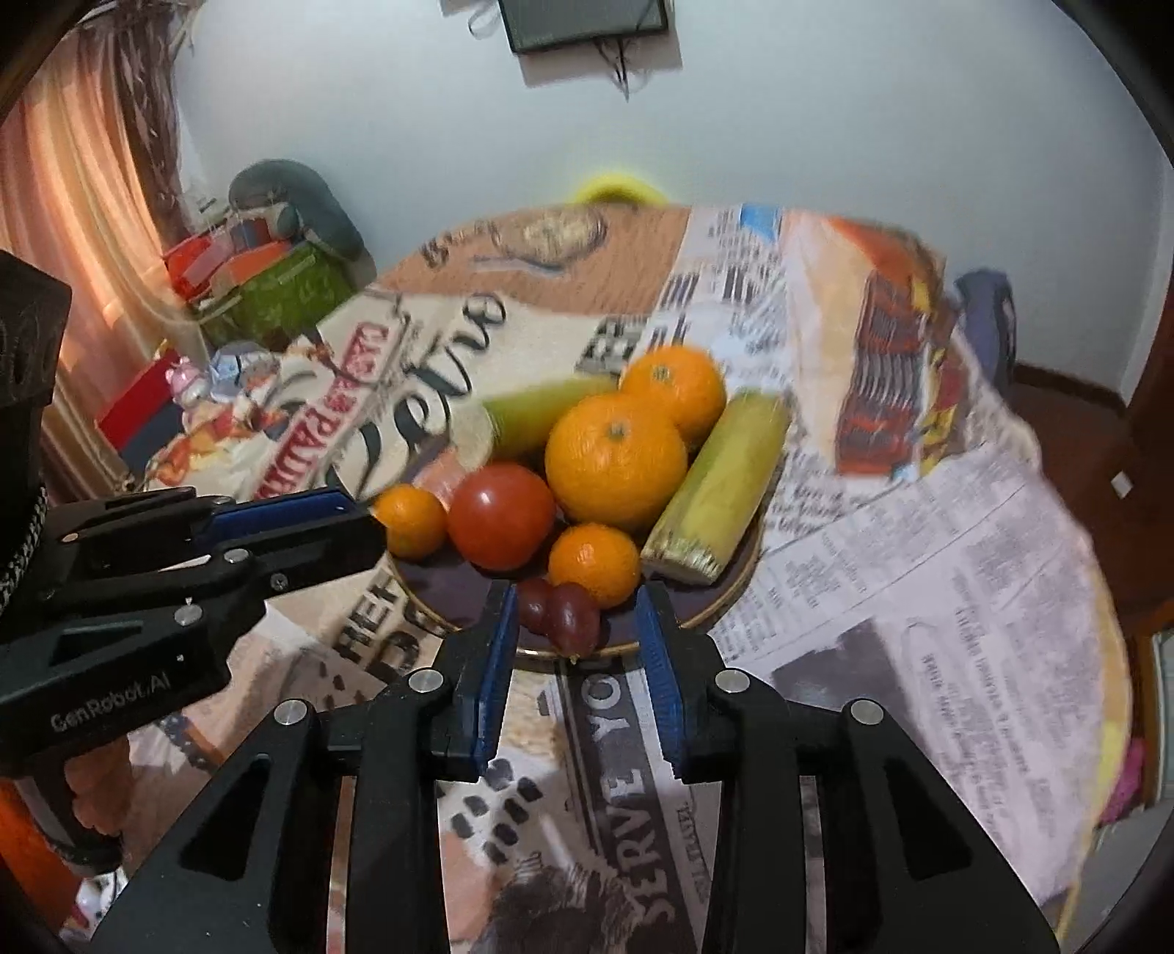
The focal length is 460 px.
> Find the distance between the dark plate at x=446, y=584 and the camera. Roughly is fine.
8 inches
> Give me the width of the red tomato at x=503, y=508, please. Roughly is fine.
2 inches
